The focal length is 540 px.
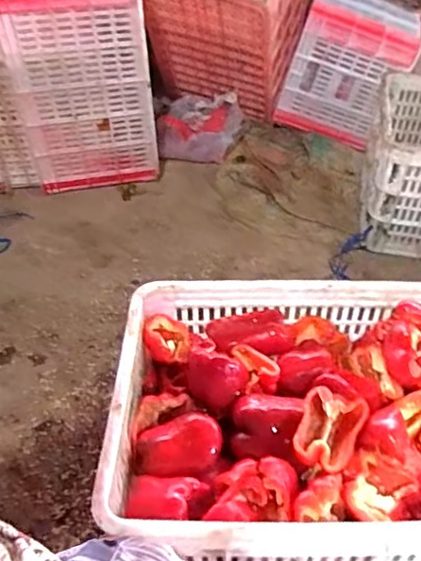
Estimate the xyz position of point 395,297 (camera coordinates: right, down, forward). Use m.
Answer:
(0.270, 0.024, 0.765)

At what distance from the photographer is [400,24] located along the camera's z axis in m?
1.237

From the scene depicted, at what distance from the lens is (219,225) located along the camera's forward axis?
129.0 centimetres

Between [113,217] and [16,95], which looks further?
[113,217]

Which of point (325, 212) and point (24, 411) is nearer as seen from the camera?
point (24, 411)

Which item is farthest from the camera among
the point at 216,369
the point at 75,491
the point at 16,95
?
the point at 16,95

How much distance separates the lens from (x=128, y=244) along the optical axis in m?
1.265

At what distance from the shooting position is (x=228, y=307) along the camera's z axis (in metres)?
0.811

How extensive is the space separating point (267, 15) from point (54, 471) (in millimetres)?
1001

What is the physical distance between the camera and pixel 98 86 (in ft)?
3.822

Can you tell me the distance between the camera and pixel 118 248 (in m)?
1.247

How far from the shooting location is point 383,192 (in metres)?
1.093

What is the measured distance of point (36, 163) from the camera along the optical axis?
1.295 meters

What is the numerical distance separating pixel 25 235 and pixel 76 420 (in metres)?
0.500

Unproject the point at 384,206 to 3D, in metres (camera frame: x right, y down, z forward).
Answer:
(0.371, -0.160, 1.110)

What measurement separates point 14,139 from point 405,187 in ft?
2.877

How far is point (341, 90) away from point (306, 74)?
0.099 metres

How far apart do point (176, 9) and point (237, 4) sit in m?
0.165

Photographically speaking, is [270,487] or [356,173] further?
[356,173]

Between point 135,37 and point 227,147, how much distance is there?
1.231 feet

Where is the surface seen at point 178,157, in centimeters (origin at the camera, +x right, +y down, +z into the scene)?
(-8.1, -32.5, 140.7)

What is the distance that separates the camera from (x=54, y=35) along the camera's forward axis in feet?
3.519

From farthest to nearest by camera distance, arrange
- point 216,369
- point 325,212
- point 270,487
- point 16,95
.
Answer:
point 325,212, point 16,95, point 216,369, point 270,487
